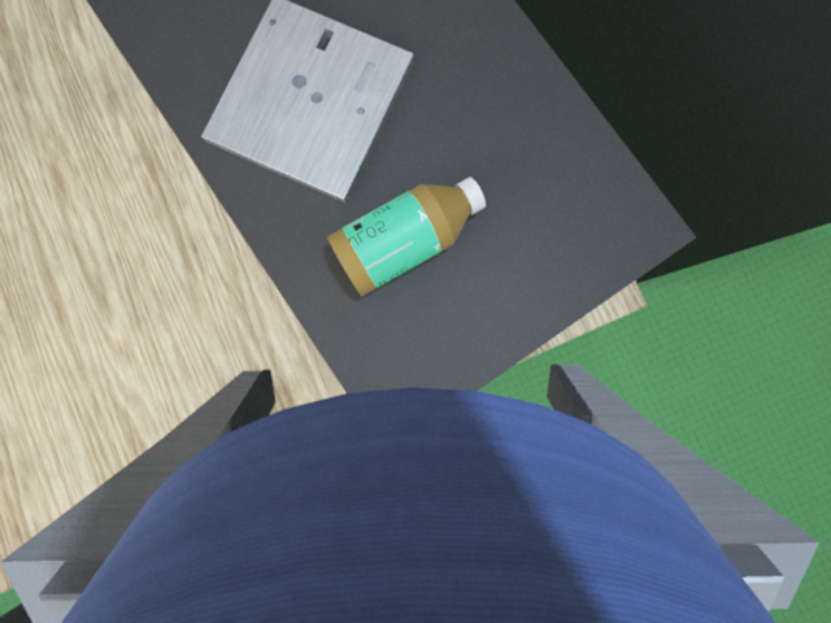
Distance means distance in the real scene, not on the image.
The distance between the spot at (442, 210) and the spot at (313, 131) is 15.8 cm.
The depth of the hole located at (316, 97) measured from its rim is 0.9 cm.
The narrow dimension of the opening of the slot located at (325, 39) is 1.0 cm.
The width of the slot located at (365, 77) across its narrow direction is 0.9 cm.
